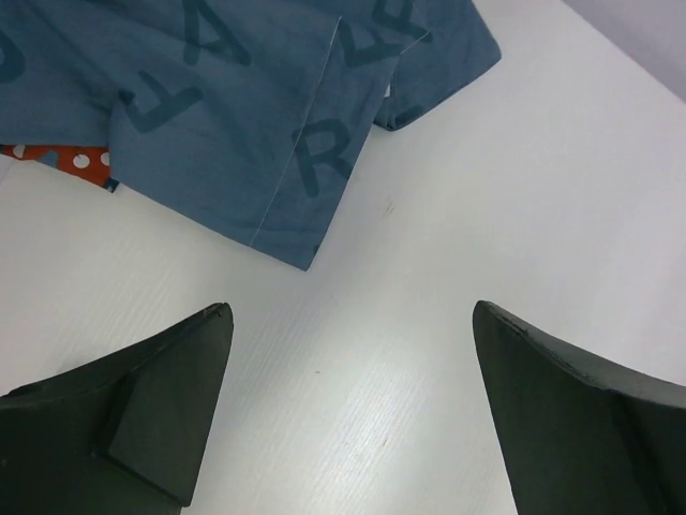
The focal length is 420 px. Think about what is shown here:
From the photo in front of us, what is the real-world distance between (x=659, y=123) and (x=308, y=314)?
1.306 ft

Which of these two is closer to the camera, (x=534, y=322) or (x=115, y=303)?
(x=115, y=303)

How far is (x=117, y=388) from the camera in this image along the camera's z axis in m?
0.079

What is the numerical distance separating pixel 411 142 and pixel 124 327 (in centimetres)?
27.3

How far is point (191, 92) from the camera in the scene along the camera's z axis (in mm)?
294

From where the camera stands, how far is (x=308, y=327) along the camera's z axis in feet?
1.120

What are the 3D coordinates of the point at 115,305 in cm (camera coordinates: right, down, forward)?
(-17.5, 3.5, 31.2)

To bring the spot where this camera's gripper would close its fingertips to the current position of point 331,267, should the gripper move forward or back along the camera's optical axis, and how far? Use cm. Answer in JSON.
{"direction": "forward", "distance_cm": 19.6}

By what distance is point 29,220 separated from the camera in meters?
0.299

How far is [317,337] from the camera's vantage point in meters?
0.343

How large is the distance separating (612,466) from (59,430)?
0.291 ft

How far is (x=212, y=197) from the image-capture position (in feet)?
1.003

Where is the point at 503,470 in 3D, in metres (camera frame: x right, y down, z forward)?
(0.142, 0.194, 0.379)

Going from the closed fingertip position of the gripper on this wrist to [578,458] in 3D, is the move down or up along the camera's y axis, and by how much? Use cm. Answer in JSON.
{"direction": "down", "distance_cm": 1.9}

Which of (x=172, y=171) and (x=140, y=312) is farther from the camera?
(x=140, y=312)

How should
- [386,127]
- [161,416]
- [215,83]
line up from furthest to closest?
1. [386,127]
2. [215,83]
3. [161,416]

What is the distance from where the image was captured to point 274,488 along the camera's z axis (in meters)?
0.337

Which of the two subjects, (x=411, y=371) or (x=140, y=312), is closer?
(x=140, y=312)

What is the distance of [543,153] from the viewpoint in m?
0.387

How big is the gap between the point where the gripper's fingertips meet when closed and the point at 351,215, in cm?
20.6

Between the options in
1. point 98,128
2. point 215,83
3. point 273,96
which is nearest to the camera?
point 98,128

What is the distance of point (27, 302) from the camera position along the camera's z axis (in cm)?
29.9

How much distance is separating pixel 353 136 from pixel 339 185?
0.041 m

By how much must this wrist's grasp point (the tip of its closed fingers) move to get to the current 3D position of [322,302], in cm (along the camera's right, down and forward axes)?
(-2.3, 1.7, 19.4)

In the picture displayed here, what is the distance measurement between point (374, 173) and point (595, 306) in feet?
0.822

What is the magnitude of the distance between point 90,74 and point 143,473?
0.286m

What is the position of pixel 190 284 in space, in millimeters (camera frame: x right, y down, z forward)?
(-122, 21, 323)
